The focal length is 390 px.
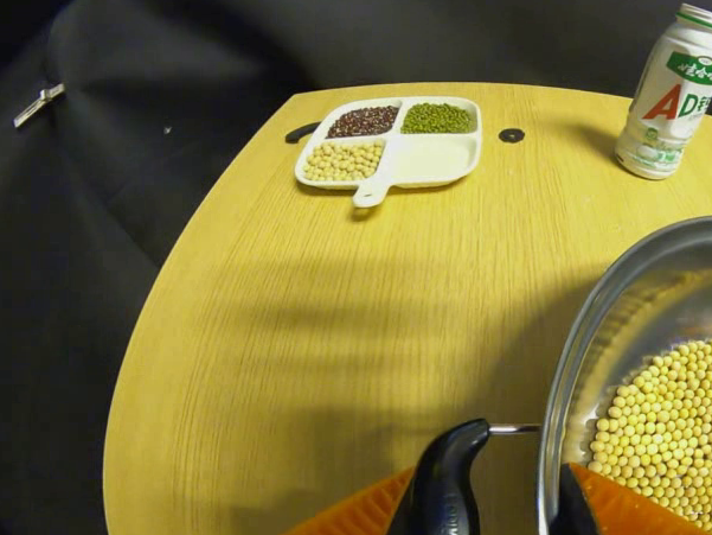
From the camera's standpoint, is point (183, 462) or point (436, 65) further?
point (436, 65)

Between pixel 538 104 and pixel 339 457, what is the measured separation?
1.490 feet

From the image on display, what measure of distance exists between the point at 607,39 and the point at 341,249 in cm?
48.9

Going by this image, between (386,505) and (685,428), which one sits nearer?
(386,505)

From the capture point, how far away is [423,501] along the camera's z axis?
0.097 meters

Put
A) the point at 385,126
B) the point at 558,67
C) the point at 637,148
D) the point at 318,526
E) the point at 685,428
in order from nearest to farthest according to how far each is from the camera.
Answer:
the point at 318,526, the point at 685,428, the point at 637,148, the point at 385,126, the point at 558,67

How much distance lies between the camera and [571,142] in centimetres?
31.9

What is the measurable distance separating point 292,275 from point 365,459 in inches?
5.78

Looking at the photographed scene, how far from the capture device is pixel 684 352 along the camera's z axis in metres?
0.156

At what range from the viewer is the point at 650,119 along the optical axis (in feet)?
0.735

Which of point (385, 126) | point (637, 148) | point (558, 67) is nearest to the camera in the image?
point (637, 148)

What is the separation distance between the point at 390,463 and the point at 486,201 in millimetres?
221

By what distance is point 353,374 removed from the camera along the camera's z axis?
0.680 ft

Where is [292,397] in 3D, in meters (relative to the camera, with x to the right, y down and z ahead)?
(-0.041, 0.082, 0.206)

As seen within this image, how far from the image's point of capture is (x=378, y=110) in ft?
1.226

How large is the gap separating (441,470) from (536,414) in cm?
9.1

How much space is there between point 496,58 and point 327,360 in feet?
1.595

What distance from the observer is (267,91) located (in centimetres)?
51.3

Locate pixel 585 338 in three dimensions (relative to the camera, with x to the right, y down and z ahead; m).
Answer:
(0.081, 0.028, 0.115)

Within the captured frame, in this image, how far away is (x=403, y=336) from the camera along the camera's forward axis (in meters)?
0.216

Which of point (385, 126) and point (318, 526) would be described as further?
point (385, 126)

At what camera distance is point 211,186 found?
0.669 m

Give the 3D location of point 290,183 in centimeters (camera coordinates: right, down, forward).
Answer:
(-6.4, -8.7, 34.4)
